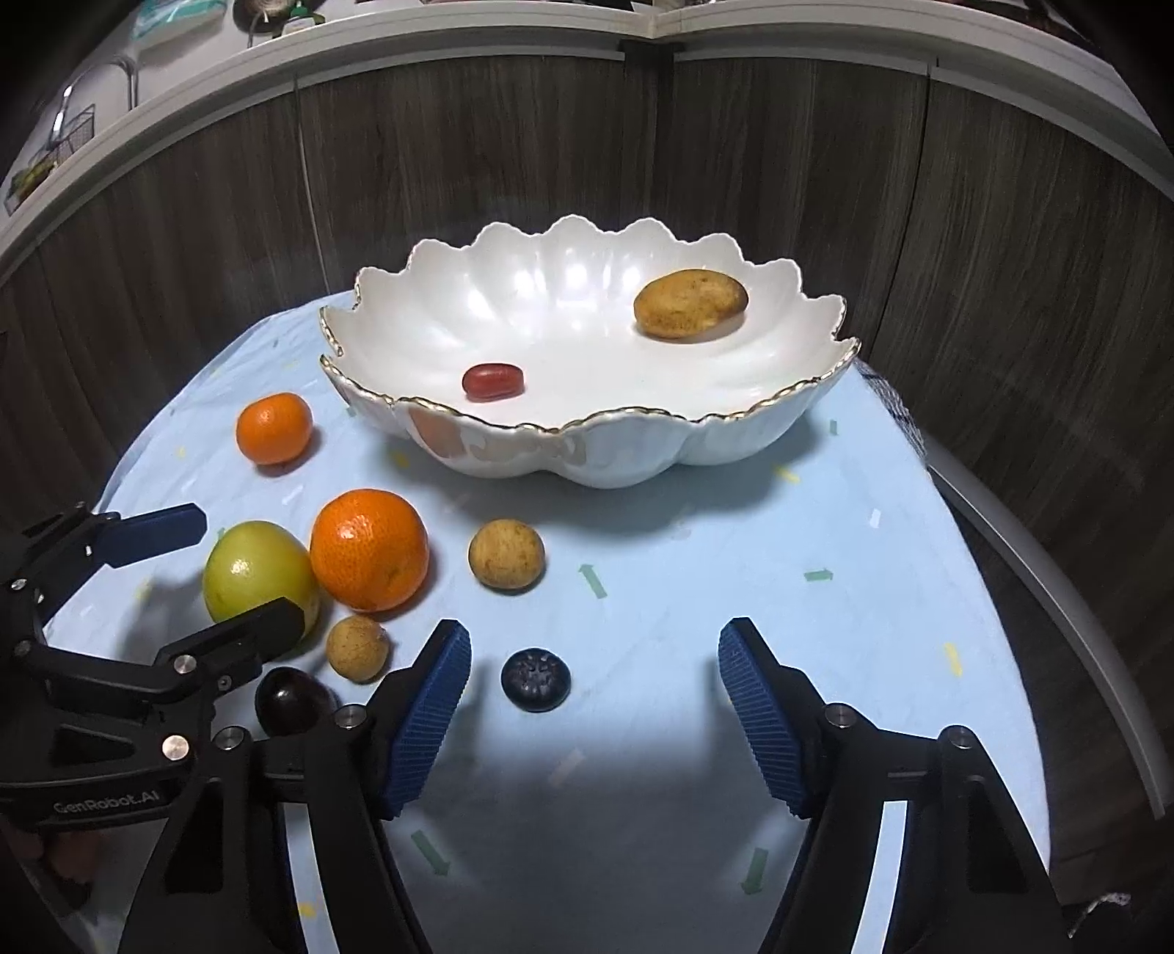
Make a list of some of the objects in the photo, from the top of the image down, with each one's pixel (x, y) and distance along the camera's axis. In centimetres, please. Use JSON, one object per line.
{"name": "brown potato", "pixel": [689, 302], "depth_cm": 26.4}
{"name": "white scalloped bowl", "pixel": [604, 403], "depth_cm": 23.7}
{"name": "orange", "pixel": [275, 428], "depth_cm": 19.0}
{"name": "orange", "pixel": [369, 550], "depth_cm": 13.5}
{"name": "brown potato", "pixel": [507, 554], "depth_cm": 15.4}
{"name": "brown potato", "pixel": [357, 647], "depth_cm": 12.8}
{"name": "blueberry", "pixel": [535, 679], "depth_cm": 13.1}
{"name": "dark purple grape", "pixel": [288, 701], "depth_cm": 10.7}

